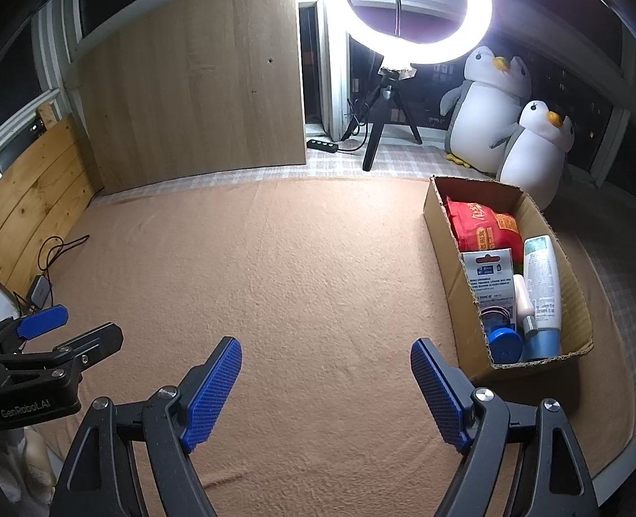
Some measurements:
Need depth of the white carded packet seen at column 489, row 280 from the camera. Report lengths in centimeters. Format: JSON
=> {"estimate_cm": 21.7}
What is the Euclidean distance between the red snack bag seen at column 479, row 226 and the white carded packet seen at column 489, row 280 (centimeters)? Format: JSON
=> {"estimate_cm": 7.8}
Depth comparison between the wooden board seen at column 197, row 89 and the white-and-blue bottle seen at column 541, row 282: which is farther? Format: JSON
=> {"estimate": "wooden board"}
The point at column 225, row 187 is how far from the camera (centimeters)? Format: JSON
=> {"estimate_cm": 44.3}
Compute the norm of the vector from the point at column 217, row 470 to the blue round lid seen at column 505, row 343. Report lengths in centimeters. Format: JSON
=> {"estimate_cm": 29.9}
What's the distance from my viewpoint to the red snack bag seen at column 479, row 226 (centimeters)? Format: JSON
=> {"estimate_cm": 26.2}
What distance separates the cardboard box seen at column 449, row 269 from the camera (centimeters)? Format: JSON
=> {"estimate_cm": 25.9}
